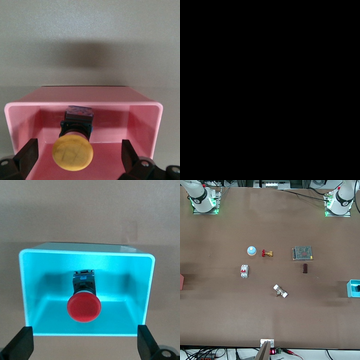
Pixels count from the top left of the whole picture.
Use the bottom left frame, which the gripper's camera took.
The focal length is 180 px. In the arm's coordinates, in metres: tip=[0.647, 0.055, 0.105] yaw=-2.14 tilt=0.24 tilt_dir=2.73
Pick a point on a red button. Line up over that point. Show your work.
Red button: pixel (84, 306)
Spot straight below the gripper: (86, 309)
Gap right in the image ~ -0.003 m
Gap up in the image ~ 0.004 m
Image right, in the arm's axes = (cos(yaw), sin(yaw)) = (cos(-2.14), sin(-2.14)) = (-0.539, -0.842)
Image up, in the arm's axes = (-sin(yaw), cos(yaw)) = (0.842, -0.539)
Move = gap right * image right + gap up * image up = -0.003 * (-0.539, -0.842) + 0.004 * (0.842, -0.539) = (0.005, 0.000) m
New position = tip + move = (0.647, 0.055) + (0.005, 0.000) = (0.652, 0.055) m
Length of the move = sqrt(0.005**2 + 0.000**2) = 0.005 m
Lined up to begin with (within 0.02 m)? 0.005 < 0.02, so yes
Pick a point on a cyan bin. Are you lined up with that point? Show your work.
Cyan bin: pixel (87, 258)
Spot straight below the gripper: (86, 309)
Gap right in the image ~ 0.000 m
Gap up in the image ~ 0.035 m
Image right, in the arm's axes = (cos(yaw), sin(yaw)) = (cos(-2.14), sin(-2.14)) = (-0.539, -0.842)
Image up, in the arm's axes = (-sin(yaw), cos(yaw)) = (0.842, -0.539)
Move = gap right * image right + gap up * image up = 0.000 * (-0.539, -0.842) + 0.035 * (0.842, -0.539) = (0.029, -0.019) m
New position = tip + move = (0.647, 0.055) + (0.029, -0.019) = (0.676, 0.036) m
Length of the move = sqrt(0.029**2 + (-0.019)**2) = 0.035 m
Lined up (within 0.02 m)? 0.035 >= 0.02, so no
